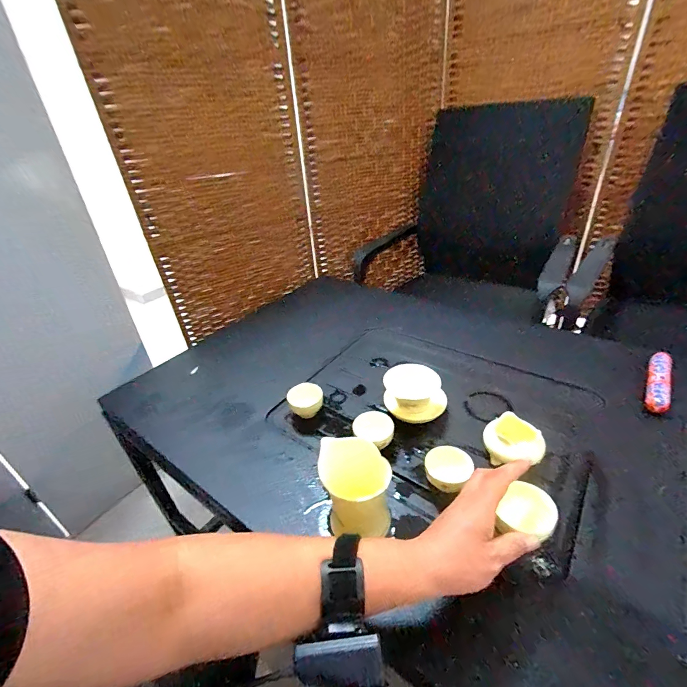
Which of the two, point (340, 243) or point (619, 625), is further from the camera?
point (340, 243)

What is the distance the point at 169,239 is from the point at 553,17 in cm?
117.5

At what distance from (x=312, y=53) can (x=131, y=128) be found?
0.502m

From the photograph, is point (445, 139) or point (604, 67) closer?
point (604, 67)

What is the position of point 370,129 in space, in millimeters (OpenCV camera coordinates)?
(84, -674, 1135)

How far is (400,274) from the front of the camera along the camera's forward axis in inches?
56.20

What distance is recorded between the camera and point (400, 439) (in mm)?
634

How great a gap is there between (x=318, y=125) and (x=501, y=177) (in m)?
0.619

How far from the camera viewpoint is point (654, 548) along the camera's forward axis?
1.345 feet

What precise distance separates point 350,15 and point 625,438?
1.128 m

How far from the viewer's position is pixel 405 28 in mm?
1002

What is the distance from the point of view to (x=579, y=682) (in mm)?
332

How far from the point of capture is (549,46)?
3.168 ft

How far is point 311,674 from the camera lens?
0.905 ft

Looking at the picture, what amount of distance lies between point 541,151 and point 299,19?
2.517 feet

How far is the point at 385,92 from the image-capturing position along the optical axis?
109.4 cm

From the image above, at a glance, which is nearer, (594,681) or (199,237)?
(594,681)

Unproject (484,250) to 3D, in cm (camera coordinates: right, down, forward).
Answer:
(51.8, -34.1, 132.3)

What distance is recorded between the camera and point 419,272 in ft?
4.785

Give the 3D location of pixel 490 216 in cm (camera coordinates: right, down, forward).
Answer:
(51.7, -44.5, 126.4)

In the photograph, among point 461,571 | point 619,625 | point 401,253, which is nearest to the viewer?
point 461,571

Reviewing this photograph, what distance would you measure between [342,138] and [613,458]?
1.080 meters

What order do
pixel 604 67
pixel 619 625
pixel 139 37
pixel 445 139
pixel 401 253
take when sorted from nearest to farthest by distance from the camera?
pixel 619 625
pixel 139 37
pixel 604 67
pixel 445 139
pixel 401 253
